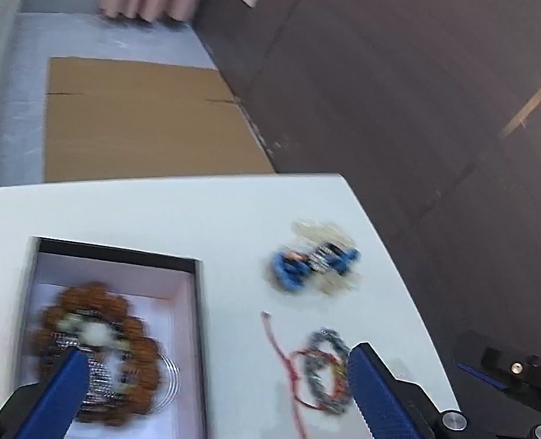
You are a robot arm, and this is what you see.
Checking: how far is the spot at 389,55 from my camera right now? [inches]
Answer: 30.6 in
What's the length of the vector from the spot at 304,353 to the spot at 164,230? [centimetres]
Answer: 15.6 cm
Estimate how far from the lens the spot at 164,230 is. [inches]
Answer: 11.5 in
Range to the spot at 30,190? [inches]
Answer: 9.8 in
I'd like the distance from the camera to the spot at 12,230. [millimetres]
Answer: 221 mm
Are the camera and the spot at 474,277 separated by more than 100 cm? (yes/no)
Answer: No
